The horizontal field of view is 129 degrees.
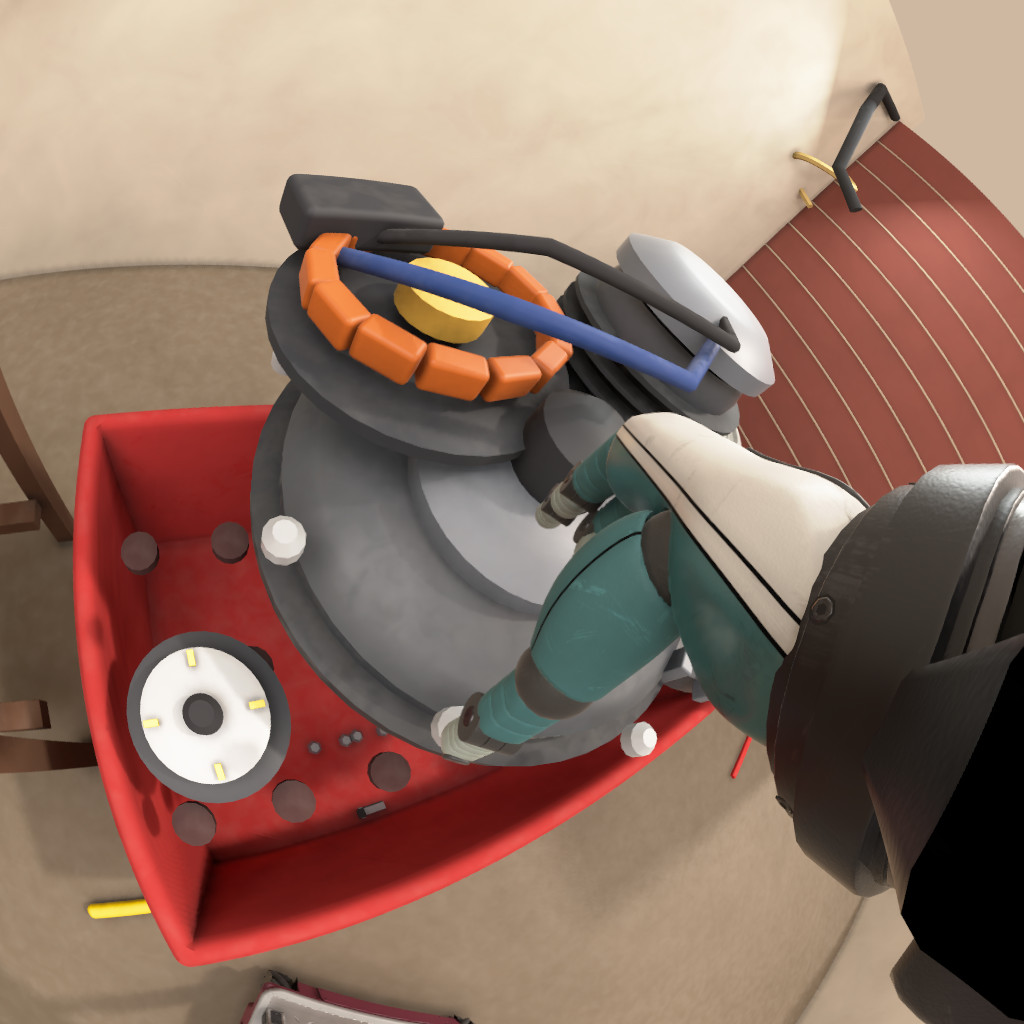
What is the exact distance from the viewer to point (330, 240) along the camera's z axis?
1.103ft

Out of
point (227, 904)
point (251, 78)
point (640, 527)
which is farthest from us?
point (251, 78)

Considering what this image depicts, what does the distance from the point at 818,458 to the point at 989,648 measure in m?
2.784

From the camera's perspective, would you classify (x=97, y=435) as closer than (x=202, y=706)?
No

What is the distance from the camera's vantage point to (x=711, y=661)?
2.59 inches

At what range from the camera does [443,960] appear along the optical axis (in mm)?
697

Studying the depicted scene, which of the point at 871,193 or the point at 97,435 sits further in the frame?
the point at 871,193

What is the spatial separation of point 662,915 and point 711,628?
5.451ft

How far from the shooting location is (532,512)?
0.413 m

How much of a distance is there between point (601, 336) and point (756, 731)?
0.315 m

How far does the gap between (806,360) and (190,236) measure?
9.949ft

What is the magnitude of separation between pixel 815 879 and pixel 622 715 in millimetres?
2313

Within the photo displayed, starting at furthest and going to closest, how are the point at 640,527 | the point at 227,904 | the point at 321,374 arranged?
the point at 227,904 > the point at 321,374 > the point at 640,527

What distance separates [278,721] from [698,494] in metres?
0.519

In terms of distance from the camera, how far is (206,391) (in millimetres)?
1082

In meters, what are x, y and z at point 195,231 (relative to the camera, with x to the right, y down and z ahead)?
(-1.123, -0.996, 1.115)

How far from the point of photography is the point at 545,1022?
66.8 cm

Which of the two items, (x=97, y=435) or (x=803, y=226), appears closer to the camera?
(x=97, y=435)

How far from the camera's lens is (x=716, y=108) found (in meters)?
1.252

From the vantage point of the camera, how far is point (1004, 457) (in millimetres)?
1276

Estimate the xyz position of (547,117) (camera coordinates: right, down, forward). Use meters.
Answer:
(0.130, -1.448, 1.219)

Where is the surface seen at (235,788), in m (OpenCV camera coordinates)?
(-0.300, 0.300, 0.364)

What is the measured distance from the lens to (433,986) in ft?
2.110
